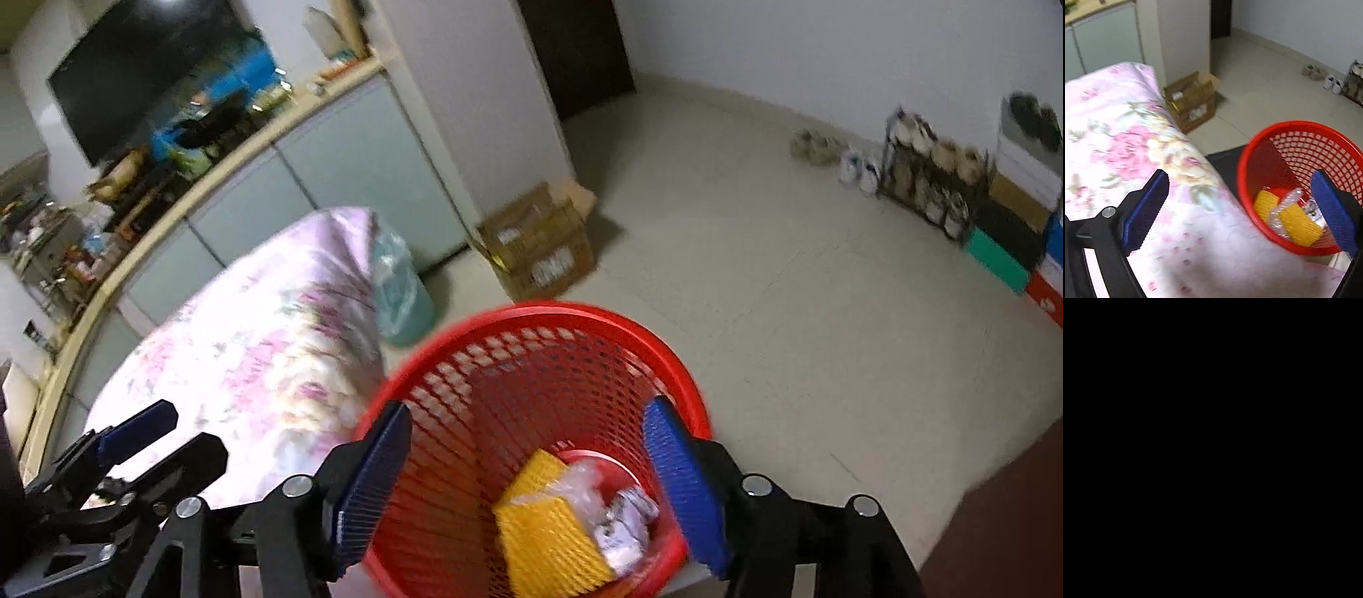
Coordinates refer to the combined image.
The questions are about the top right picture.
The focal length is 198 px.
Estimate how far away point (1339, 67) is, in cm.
167.3
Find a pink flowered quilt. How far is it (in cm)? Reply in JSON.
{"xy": [1088, 138], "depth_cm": 22.5}
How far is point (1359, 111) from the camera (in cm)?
141.5
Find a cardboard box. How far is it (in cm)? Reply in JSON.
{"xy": [1191, 102], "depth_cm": 103.9}
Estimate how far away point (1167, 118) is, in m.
0.283
